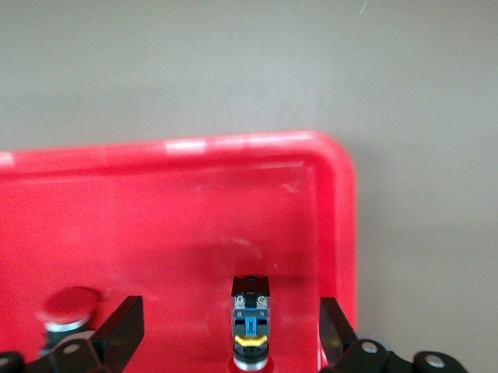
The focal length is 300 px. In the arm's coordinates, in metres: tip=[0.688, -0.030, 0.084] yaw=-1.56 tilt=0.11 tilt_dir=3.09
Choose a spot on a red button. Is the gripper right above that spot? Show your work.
Red button: at (250, 318)
Spot straight below the gripper: (239, 241)
Offset right in the image: about 0.009 m
Offset up in the image: about -0.045 m
Image right, in the arm's axes = (cos(yaw), sin(yaw)) = (cos(-1.56), sin(-1.56)) = (0.011, -1.000)
Image up, in the arm's axes = (-sin(yaw), cos(yaw)) = (1.000, 0.011)
Move = offset right * image right + offset up * image up = 0.009 * (0.011, -1.000) + (-0.045) * (1.000, 0.011) = (-0.045, -0.009) m
Goal = tip + move = (0.688, -0.030) + (-0.045, -0.009) = (0.643, -0.039) m
Distance to move = sqrt((-0.045)^2 + (-0.009)^2) = 0.046 m
Lined up (within 0.02 m)? 0.046 >= 0.02, so no
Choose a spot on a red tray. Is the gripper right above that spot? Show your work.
Red tray: at (194, 163)
Spot straight below the gripper: (239, 241)
Offset right in the image: about -0.033 m
Offset up in the image: about 0.068 m
Image right, in the arm's axes = (cos(yaw), sin(yaw)) = (cos(-1.56), sin(-1.56)) = (0.011, -1.000)
Image up, in the arm's axes = (-sin(yaw), cos(yaw)) = (1.000, 0.011)
Move = offset right * image right + offset up * image up = -0.033 * (0.011, -1.000) + 0.068 * (1.000, 0.011) = (0.068, 0.034) m
Goal = tip + move = (0.688, -0.030) + (0.068, 0.034) = (0.756, 0.004) m
Distance to move = sqrt(0.068^2 + 0.034^2) = 0.076 m
Lined up (within 0.02 m)? 0.076 >= 0.02, so no
